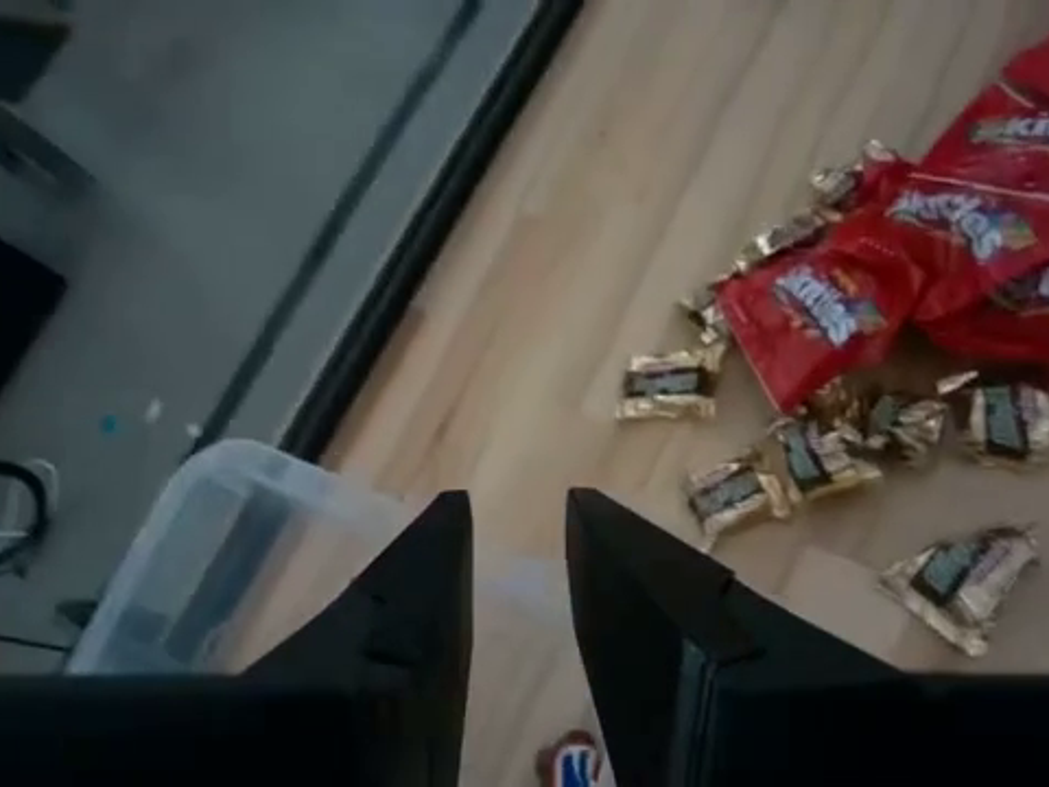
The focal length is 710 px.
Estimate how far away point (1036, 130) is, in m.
0.287
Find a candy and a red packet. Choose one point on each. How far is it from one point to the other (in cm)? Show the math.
Candy: at (951, 582), depth ≈ 25.4 cm
Red packet: at (816, 309), depth ≈ 28.7 cm
Difference in the image plane ≈ 10.8 cm
Depth difference = 28.7 - 25.4 = 3.3 cm
Distance = √(difference in the image plane² + depth difference²) = √(10.8² + 3.3²) = 11.3 cm
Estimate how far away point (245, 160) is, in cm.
208.9
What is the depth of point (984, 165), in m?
0.285
